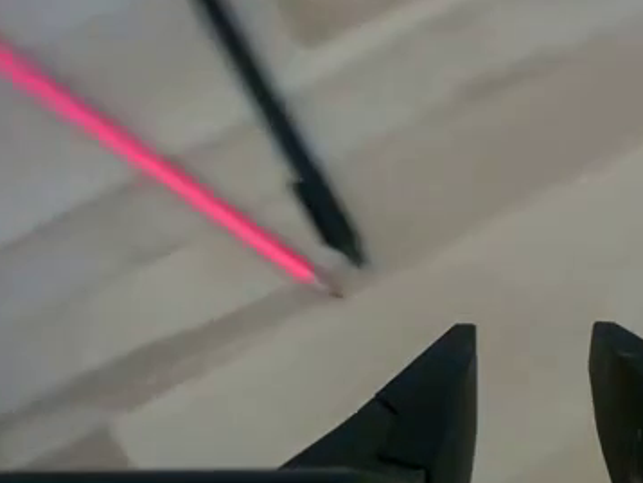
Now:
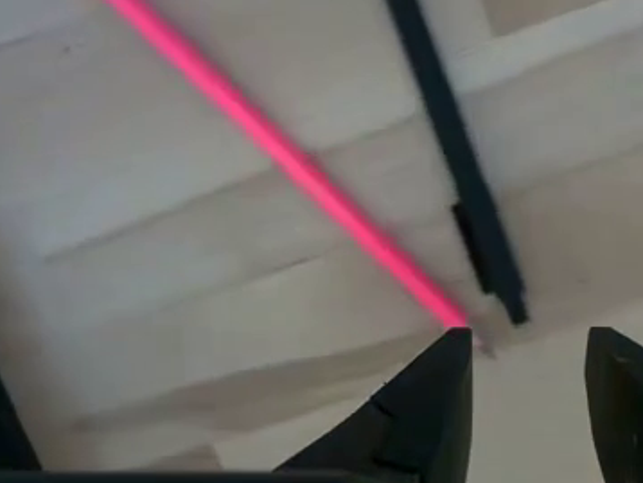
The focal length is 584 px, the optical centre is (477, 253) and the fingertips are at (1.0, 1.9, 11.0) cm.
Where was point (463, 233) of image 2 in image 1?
[304, 203]
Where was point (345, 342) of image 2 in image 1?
[218, 309]
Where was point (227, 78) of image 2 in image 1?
[92, 107]
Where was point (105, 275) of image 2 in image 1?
out of view
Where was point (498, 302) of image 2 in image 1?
[340, 253]
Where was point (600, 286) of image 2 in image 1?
[425, 227]
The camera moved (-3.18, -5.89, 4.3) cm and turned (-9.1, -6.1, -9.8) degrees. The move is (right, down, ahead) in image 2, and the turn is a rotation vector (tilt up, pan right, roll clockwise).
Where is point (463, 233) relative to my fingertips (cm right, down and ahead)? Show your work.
Match in image 1: (304, 203)
Lens distortion: small
Without the rotation = (304, 203) rotated by (9.1, 6.1, 9.8) degrees = (384, 86)
Disparity in y = 86 - 233 = -147 px
Pixels from centre = 86 - 253 = -167 px
Depth = (focal length · move down - pixels from centre · move ahead) / disparity = (584 · (-5.89) - (-167) · 4.3) / (-147) = (-3439.76 - (-718.1)) / (-147) = -2721.66 / (-147) = 18.5 cm
Right of the camera = (x - centre x) · depth / focal length = (463 - 477) · 18.5 / 584 = -0.4 cm
Down from the camera = (y - centre y) · depth / focal length = (233 - 253) · 18.5 / 584 = -0.6 cm
From the fingertips = (right, down, depth) - fingertips = (-0.4, -0.6, 18.5) - (1.0, 1.9, 11.0) = (-1.4, -2.5, 7.5) cm
Is that point where the fingertips would close? no
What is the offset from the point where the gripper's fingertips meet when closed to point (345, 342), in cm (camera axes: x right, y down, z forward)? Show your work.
Match in image 1: (218, 309)
Lens distortion: small
Without the rotation = (218, 309) rotated by (9.1, 6.1, 9.8) degrees = (291, 178)
Disparity in y = 178 - 342 = -164 px
Pixels from centre = 178 - 253 = -75 px
Depth = (focal length · move down - pixels from centre · move ahead) / disparity = (584 · (-5.89) - (-75) · 4.3) / (-164) = (-3439.76 - (-322.5)) / (-164) = -3117.26 / (-164) = 19.0 cm
Right of the camera = (x - centre x) · depth / focal length = (345 - 477) · 19.0 / 584 = -4.3 cm
Down from the camera = (y - centre y) · depth / focal length = (342 - 253) · 19.0 / 584 = 2.9 cm
From the fingertips = (right, down, depth) - fingertips = (-4.3, 2.9, 19.0) - (1.0, 1.9, 11.0) = (-5.3, 1.0, 8.0) cm
Is that point where the fingertips would close? no
